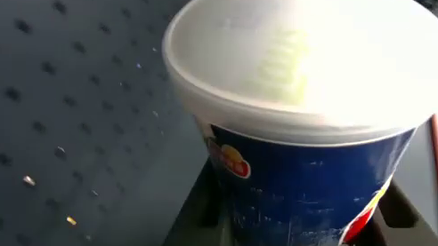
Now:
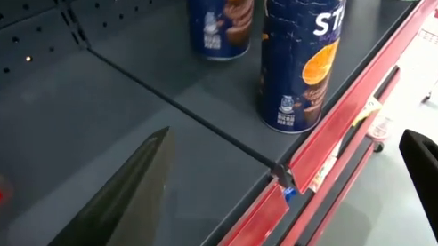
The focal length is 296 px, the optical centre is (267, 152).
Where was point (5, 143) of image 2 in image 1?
out of view
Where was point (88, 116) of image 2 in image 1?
out of view
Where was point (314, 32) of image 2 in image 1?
out of view
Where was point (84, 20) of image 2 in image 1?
out of view
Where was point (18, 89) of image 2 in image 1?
out of view
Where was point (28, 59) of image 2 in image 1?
out of view
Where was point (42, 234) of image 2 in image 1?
out of view
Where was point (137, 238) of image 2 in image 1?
on the gripper
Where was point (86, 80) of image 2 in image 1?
out of view
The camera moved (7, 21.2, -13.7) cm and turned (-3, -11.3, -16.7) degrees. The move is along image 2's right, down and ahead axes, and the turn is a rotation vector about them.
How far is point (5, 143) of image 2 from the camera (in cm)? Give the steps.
Same point in image 1: out of view, so can't triangulate
Estimated depth ≈ 27.5 cm
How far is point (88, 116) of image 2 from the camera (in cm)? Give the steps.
Same point in image 1: out of view, so can't triangulate
Estimated depth ≈ 30.0 cm
